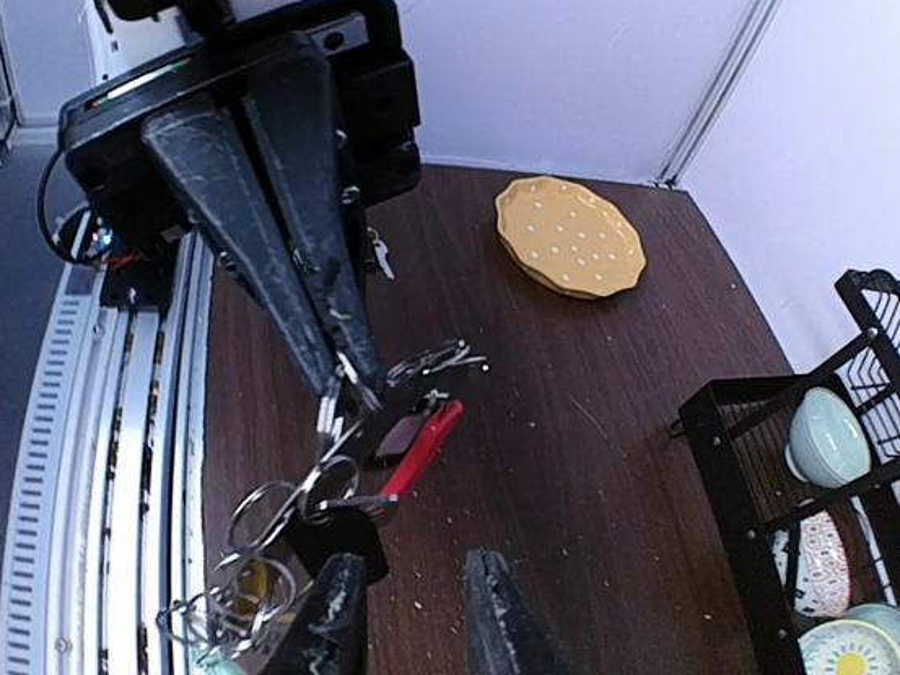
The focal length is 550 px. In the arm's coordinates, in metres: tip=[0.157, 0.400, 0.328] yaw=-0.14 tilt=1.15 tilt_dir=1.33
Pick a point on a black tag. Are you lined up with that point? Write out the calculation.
Black tag: at (332, 532)
Going straight down, the gripper lands at: (319, 655)
Offset right in the image ≈ -0.013 m (measured parallel to the ground, though from here the point appears right of the landing spot)
Offset up in the image ≈ 0.015 m
Image right, in the arm's axes = (cos(yaw), sin(yaw)) = (cos(-0.14), sin(-0.14)) = (0.990, -0.140)
Image up, in the arm's axes = (-sin(yaw), cos(yaw)) = (0.140, 0.990)
Move = offset right × image right + offset up × image up = -0.013 × (0.990, -0.140) + 0.015 × (0.140, 0.990) = (-0.011, 0.017) m
Goal = tip + move = (0.157, 0.400) + (-0.011, 0.017) = (0.146, 0.417) m
Distance to move = √((-0.011)² + 0.017²) = 0.02025 m
Lined up (within 0.02 m)? 0.02025 ≥ 0.02, so no
